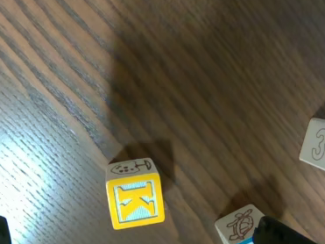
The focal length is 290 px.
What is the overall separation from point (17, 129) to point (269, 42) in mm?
165

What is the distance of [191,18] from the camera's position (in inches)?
6.89

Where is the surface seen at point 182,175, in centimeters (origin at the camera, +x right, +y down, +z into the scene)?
(1.3, 3.5, 19.0)

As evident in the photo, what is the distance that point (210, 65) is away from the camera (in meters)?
0.18

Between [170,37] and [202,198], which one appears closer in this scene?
[170,37]

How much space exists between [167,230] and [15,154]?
0.11m

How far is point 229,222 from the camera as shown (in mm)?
193

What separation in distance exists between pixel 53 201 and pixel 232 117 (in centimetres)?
12.9

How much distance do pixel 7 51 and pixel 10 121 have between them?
4.1 cm

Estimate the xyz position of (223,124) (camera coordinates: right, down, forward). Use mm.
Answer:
(38, 2, 190)

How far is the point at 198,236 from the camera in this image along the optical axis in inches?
7.86

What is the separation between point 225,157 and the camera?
0.636 ft

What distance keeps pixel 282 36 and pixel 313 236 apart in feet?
0.47

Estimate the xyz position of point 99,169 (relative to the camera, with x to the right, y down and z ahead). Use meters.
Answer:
(-0.041, 0.031, 0.179)

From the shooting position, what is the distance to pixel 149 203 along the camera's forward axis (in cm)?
15.6

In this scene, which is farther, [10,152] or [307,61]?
[307,61]

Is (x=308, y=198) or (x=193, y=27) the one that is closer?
(x=193, y=27)

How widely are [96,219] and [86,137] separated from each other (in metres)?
0.06

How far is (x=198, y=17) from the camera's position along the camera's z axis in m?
0.18

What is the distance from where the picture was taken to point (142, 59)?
0.17 metres

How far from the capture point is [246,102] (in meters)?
0.19
